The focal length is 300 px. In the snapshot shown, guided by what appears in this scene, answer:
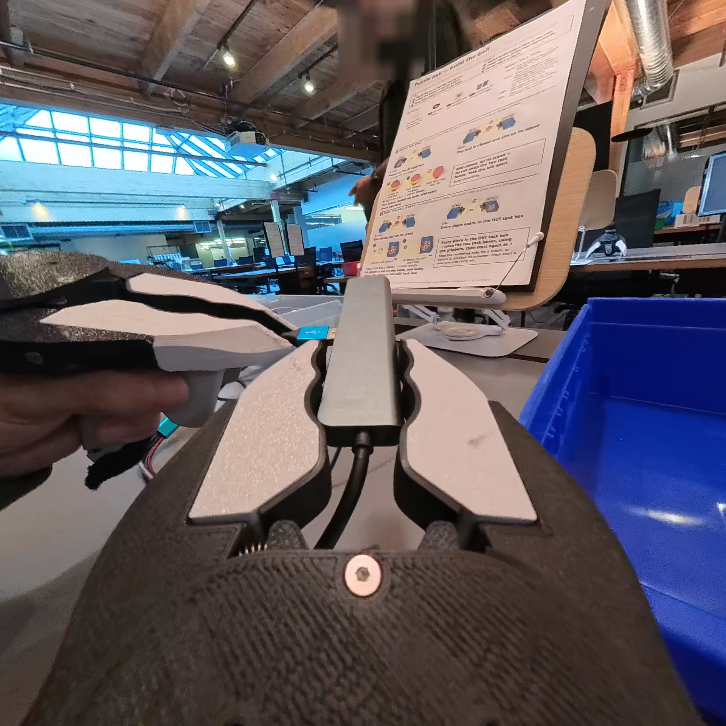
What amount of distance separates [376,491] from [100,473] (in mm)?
172

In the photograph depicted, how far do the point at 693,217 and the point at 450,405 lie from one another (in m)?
4.21

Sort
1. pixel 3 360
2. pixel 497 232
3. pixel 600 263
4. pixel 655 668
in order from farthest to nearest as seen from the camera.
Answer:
pixel 600 263 > pixel 497 232 > pixel 3 360 > pixel 655 668

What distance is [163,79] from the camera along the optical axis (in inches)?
170.84

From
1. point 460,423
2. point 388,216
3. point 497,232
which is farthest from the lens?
point 388,216

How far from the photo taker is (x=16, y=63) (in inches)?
133.64

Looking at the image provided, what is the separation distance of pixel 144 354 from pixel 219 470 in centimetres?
7.5

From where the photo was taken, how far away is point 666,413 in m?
0.28

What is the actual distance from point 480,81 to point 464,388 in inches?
24.71

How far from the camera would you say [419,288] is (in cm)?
46.9

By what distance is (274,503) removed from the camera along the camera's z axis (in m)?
0.07

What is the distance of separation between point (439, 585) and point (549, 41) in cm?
67.3

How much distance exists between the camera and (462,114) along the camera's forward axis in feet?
1.62

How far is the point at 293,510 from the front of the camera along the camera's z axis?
6.9 centimetres

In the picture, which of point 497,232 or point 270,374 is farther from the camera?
point 497,232

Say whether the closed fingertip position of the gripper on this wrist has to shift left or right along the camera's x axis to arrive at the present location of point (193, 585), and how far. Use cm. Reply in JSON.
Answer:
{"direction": "left", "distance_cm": 2.7}

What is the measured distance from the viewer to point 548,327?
246.0 cm

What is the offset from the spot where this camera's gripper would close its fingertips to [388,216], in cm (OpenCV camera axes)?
(4.5, -25.4, 40.0)

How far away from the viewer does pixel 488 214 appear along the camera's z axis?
1.406 feet

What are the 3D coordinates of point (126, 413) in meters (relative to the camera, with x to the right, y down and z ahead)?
(-0.105, 0.022, 0.136)

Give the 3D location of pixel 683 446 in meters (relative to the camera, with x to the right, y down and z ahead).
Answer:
(0.251, 0.065, 0.239)

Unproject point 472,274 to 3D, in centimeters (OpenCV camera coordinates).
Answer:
(15.2, -12.3, 42.4)

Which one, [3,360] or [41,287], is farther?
[41,287]

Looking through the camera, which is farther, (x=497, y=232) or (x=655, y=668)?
(x=497, y=232)

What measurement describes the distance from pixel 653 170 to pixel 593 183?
537.1cm

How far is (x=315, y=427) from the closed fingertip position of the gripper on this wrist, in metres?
0.07

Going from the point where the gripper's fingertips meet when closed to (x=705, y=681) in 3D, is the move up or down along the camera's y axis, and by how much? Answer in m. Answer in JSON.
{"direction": "down", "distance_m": 0.100}
